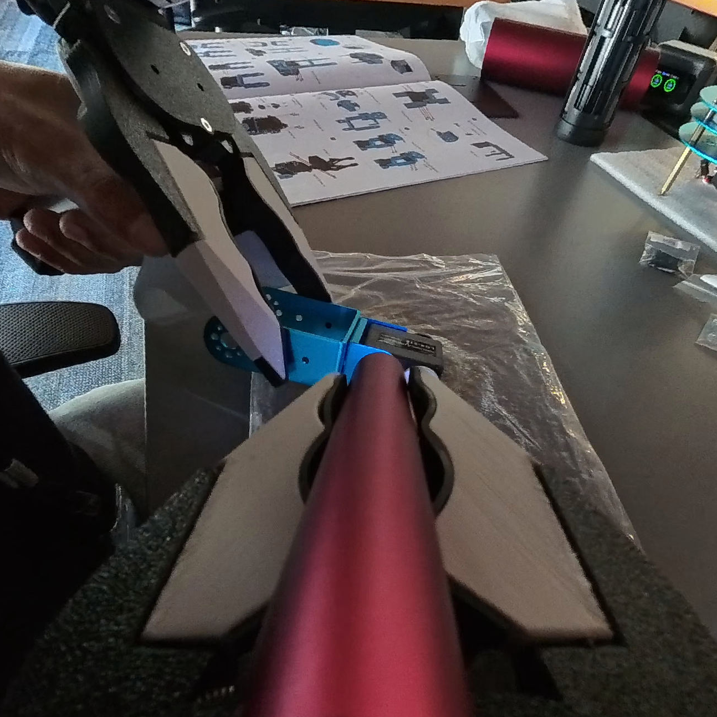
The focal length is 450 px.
Between the red electric screwdriver at pixel x=365, y=553 and the dark table at pixel x=654, y=351, the more distant from the lens is the dark table.
Between the black cylinder at pixel x=619, y=18 and the spot at x=549, y=449, the more distant from the lens is the black cylinder at pixel x=619, y=18.
Between the red case at pixel x=532, y=52 and the spot at x=479, y=308, the more distant from the lens is the red case at pixel x=532, y=52.
Between the spot at x=24, y=639 and the open instruction booklet at pixel x=365, y=115, the more distant from the lens is the open instruction booklet at pixel x=365, y=115.
Between the spot at x=488, y=156 and the spot at x=689, y=629, the more distant from the lens is the spot at x=488, y=156.
Between the spot at x=650, y=53 and the spot at x=139, y=559, the more distant from the lens is the spot at x=650, y=53.
